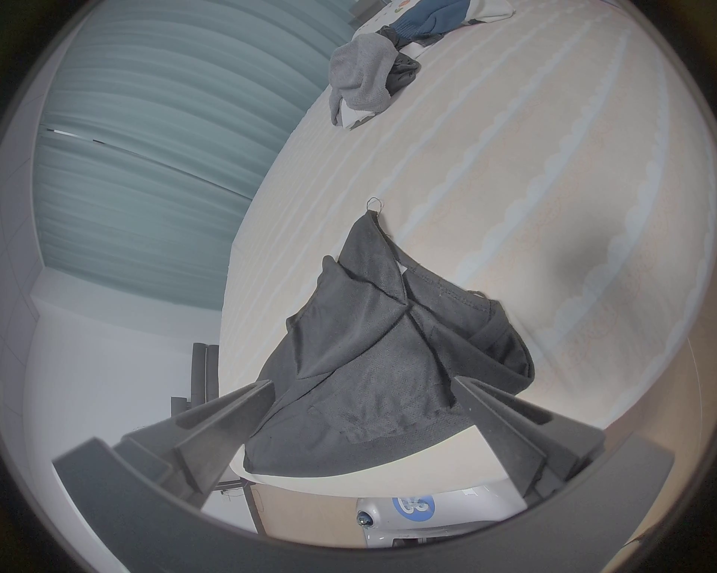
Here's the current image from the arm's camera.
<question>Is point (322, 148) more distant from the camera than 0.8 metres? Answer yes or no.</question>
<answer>no</answer>
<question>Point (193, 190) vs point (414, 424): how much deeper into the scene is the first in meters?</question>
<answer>Along the depth axis, point (193, 190) lies beyond point (414, 424) by 1.019 metres.</answer>
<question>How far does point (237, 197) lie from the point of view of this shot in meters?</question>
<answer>The distance from the camera to point (237, 197) is 1.327 metres.</answer>
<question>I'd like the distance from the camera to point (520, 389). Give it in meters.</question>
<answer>The camera is separated from point (520, 389) by 0.083 metres.</answer>
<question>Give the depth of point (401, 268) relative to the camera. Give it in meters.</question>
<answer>The camera sees point (401, 268) at a depth of 0.181 metres.</answer>
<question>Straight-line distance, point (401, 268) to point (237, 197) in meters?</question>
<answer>The real-world distance between point (401, 268) and point (237, 197) is approximately 1.691 metres.</answer>
